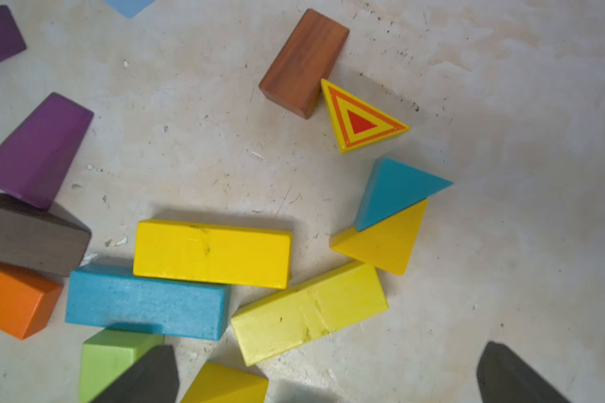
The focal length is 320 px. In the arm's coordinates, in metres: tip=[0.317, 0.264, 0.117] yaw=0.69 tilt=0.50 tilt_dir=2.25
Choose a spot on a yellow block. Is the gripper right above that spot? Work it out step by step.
Yellow block: at (341, 297)
Where the gripper would land: (332, 268)
Gap right in the picture ≈ 0.005 m
Gap up in the picture ≈ -0.014 m
Picture right, in the arm's axes = (cos(yaw), sin(yaw)) = (cos(0.69), sin(0.69)) = (0.771, 0.637)
Picture up, in the arm's axes = (-sin(yaw), cos(yaw)) = (-0.637, 0.771)
Move = gap right × picture right + gap up × picture up = 0.005 × (0.771, 0.637) + (-0.014) × (-0.637, 0.771) = (0.013, -0.008) m
New position = tip + move = (0.317, 0.264) + (0.013, -0.008) = (0.330, 0.256) m
Length of the move = √(0.013² + (-0.008)²) = 0.015 m
Lined up (within 0.02 m)? 0.015 < 0.02, so yes
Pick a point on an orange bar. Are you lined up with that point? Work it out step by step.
Orange bar: at (2, 293)
Where the gripper would land: (332, 268)
Gap right in the picture ≈ -0.190 m
Gap up in the picture ≈ -0.013 m
Picture right, in the arm's axes = (cos(yaw), sin(yaw)) = (cos(0.69), sin(0.69)) = (0.771, 0.637)
Picture up, in the arm's axes = (-sin(yaw), cos(yaw)) = (-0.637, 0.771)
Move = gap right × picture right + gap up × picture up = -0.190 × (0.771, 0.637) + (-0.013) × (-0.637, 0.771) = (-0.138, -0.131) m
New position = tip + move = (0.317, 0.264) + (-0.138, -0.131) = (0.179, 0.133) m
Length of the move = √((-0.138)² + (-0.131)²) = 0.190 m
Lined up (within 0.02 m)? 0.190 ≥ 0.02, so no
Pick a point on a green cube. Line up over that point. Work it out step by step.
Green cube: at (113, 349)
Where the gripper would land: (332, 268)
Gap right in the picture ≈ -0.117 m
Gap up in the picture ≈ -0.036 m
Picture right, in the arm's axes = (cos(yaw), sin(yaw)) = (cos(0.69), sin(0.69)) = (0.771, 0.637)
Picture up, in the arm's axes = (-sin(yaw), cos(yaw)) = (-0.637, 0.771)
Move = gap right × picture right + gap up × picture up = -0.117 × (0.771, 0.637) + (-0.036) × (-0.637, 0.771) = (-0.067, -0.102) m
New position = tip + move = (0.317, 0.264) + (-0.067, -0.102) = (0.250, 0.162) m
Length of the move = √((-0.067)² + (-0.102)²) = 0.122 m
Lined up already (within 0.02 m)? 0.122 ≥ 0.02, so no
